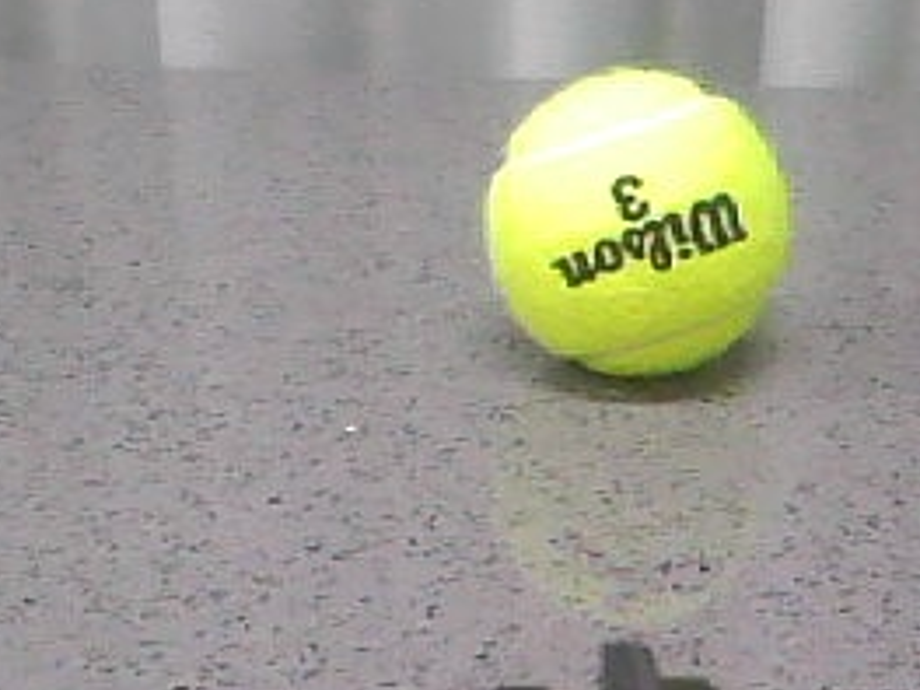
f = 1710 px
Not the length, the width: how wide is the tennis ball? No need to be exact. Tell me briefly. 7 centimetres, roughly.
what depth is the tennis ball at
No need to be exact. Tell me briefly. 36 centimetres from the camera.
